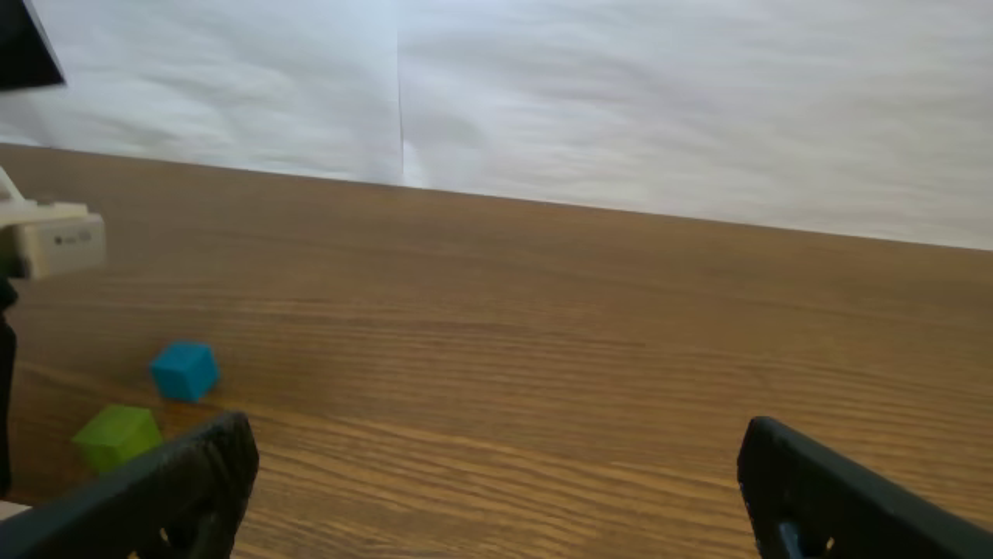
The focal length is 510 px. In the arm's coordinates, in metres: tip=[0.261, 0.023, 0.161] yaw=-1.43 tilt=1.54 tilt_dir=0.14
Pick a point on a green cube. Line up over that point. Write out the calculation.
Green cube: pixel (118, 434)
Where the gripper would land: below the picture
Gap right in the picture: about -0.199 m
Gap up in the picture: about 0.121 m
Picture right, in the arm's axes = (cos(yaw), sin(yaw)) = (cos(-1.43), sin(-1.43)) = (0.140, -0.990)
Picture up, in the arm's axes = (-sin(yaw), cos(yaw)) = (0.990, 0.140)
Move = gap right * picture right + gap up * picture up = -0.199 * (0.140, -0.990) + 0.121 * (0.990, 0.140) = (0.092, 0.214) m
Goal = tip + move = (0.261, 0.023) + (0.092, 0.214) = (0.353, 0.237) m
Distance to move = sqrt(0.092^2 + 0.214^2) = 0.233 m
Lined up already (within 0.02 m)? 0.233 >= 0.02, so no
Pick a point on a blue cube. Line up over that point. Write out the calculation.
Blue cube: pixel (183, 367)
Where the gripper would land: below the picture
Gap right in the picture: about -0.196 m
Gap up in the picture: about 0.179 m
Picture right, in the arm's axes = (cos(yaw), sin(yaw)) = (cos(-1.43), sin(-1.43)) = (0.140, -0.990)
Picture up, in the arm's axes = (-sin(yaw), cos(yaw)) = (0.990, 0.140)
Move = gap right * picture right + gap up * picture up = -0.196 * (0.140, -0.990) + 0.179 * (0.990, 0.140) = (0.150, 0.219) m
Goal = tip + move = (0.261, 0.023) + (0.150, 0.219) = (0.411, 0.242) m
Distance to move = sqrt(0.150^2 + 0.219^2) = 0.265 m
Lined up already (within 0.02 m)? 0.265 >= 0.02, so no
